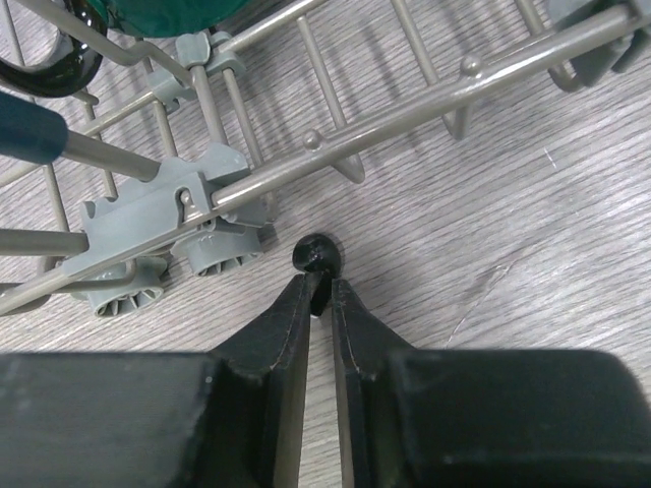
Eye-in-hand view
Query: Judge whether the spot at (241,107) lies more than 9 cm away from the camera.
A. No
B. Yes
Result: B.
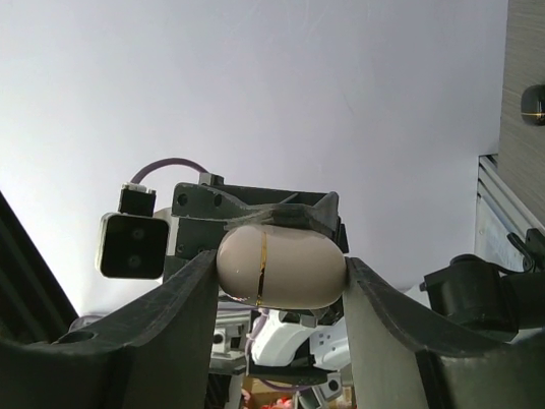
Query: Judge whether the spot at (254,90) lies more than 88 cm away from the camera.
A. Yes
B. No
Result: B.
